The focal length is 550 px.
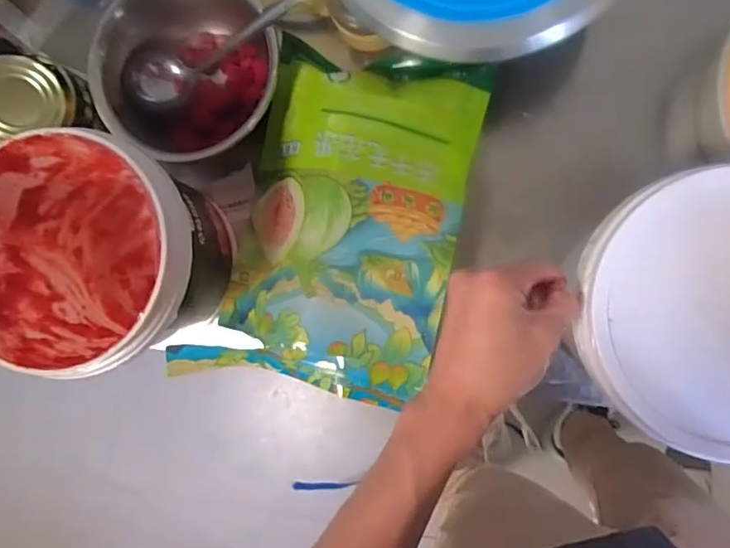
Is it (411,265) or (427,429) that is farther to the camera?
(411,265)

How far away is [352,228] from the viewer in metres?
0.514

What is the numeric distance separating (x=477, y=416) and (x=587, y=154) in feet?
1.169

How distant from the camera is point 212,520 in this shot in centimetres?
147.6

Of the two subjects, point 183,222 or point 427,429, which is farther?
point 183,222

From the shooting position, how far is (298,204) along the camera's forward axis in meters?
0.536

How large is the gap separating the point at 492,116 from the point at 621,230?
0.251m

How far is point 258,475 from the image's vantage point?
57.61 inches

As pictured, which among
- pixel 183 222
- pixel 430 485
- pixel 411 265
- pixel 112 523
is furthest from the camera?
pixel 112 523

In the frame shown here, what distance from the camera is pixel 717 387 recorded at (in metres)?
0.376

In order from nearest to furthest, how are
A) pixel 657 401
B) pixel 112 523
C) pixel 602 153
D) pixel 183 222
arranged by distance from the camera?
pixel 657 401, pixel 183 222, pixel 602 153, pixel 112 523

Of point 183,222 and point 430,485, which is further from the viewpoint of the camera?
point 183,222

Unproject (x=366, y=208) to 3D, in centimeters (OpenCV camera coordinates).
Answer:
(0.2, -6.2, 51.8)

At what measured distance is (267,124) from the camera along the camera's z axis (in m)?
0.604

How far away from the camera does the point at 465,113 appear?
21.41 inches

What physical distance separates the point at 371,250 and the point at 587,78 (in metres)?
0.298

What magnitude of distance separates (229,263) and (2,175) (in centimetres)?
21.6

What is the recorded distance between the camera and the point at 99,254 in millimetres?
656

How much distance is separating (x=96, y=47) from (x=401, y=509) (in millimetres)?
517

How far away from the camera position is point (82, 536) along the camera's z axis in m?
1.457

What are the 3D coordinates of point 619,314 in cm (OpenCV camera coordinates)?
(17.9, 2.8, 38.8)

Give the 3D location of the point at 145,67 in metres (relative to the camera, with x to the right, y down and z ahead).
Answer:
(-0.248, -0.233, 0.618)

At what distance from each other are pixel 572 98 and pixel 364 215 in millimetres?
260
